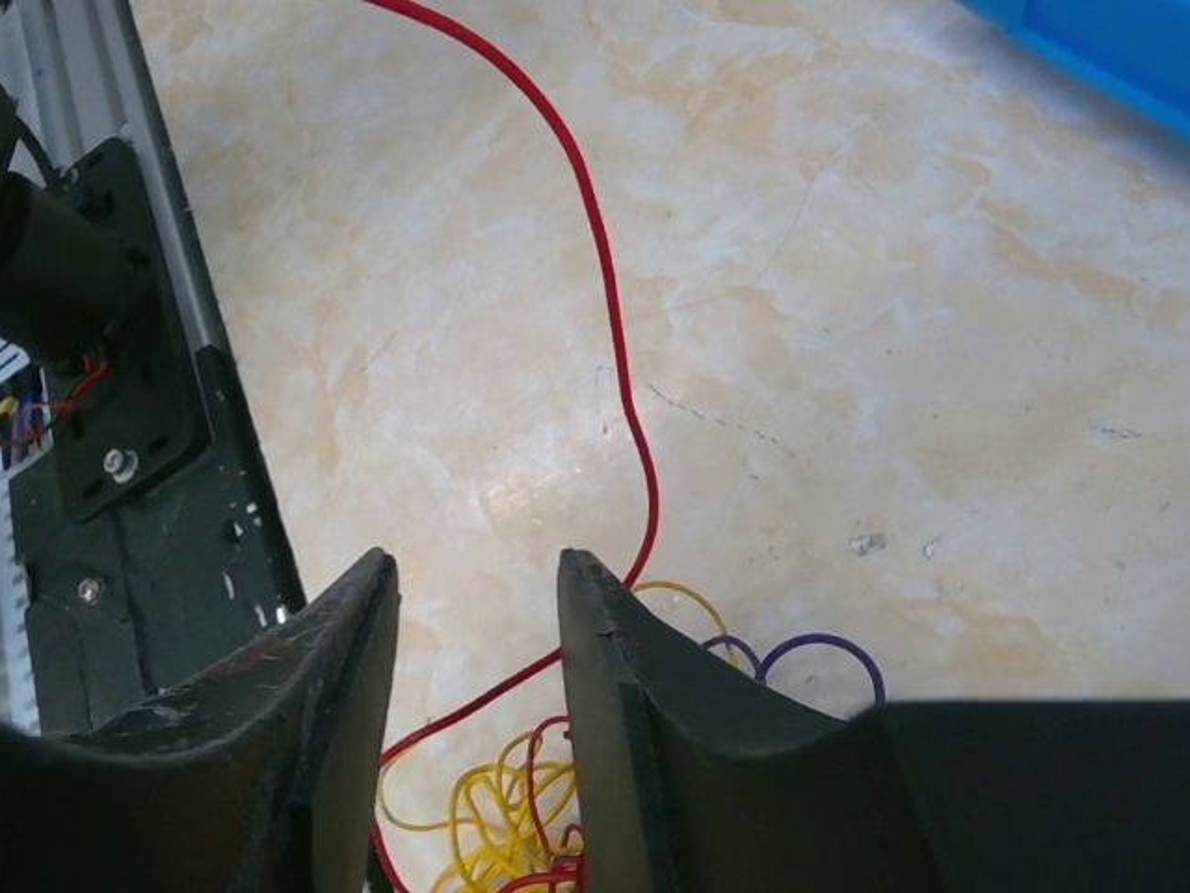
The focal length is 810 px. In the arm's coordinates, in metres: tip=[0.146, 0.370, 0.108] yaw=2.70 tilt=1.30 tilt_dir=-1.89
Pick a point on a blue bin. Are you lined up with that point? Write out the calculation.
Blue bin: at (1189, 56)
Where the gripper would land if it went straight down: (614, 645)
Offset right in the image ≈ 0.153 m
Offset up in the image ≈ 0.113 m
Image right, in the arm's axes = (cos(yaw), sin(yaw)) = (cos(2.70), sin(2.70)) = (-0.904, 0.427)
Image up, in the arm's axes = (-sin(yaw), cos(yaw)) = (-0.427, -0.904)
Move = offset right × image right + offset up × image up = 0.153 × (-0.904, 0.427) + 0.113 × (-0.427, -0.904) = (-0.187, -0.037) m
Goal = tip + move = (0.146, 0.370) + (-0.187, -0.037) = (-0.041, 0.333) m
Length of the move = √((-0.187)² + (-0.037)²) = 0.191 m
Lined up (within 0.02 m)? 0.191 ≥ 0.02, so no
